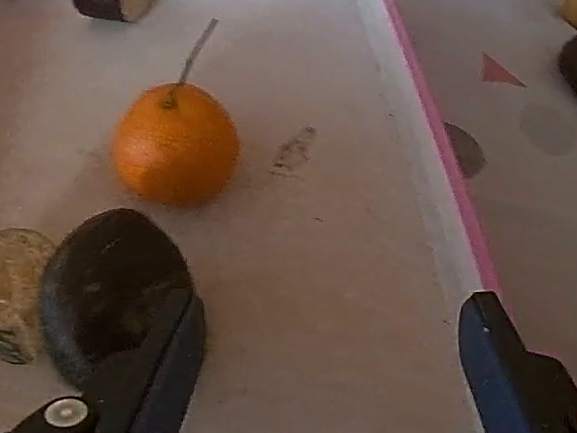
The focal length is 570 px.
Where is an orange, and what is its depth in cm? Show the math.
Pixel: (175, 144)
Endpoints: (153, 87), (237, 165)
Span in the image = √((237 − 153)² + (165 − 87)²) = 115 px
Real span ≈ 3.7 cm
Depth = focal length × real span ÷ span in the image = 570 × 3.7 ÷ 115 = 18.3 cm
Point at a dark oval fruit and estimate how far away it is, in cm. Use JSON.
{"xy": [112, 291], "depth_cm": 13.1}
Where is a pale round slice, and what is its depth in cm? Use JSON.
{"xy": [6, 286], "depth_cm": 13.3}
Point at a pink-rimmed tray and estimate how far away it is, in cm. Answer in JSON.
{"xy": [432, 117], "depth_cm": 19.4}
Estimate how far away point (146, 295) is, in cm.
13.6
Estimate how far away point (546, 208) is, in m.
0.216
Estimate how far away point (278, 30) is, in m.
0.255
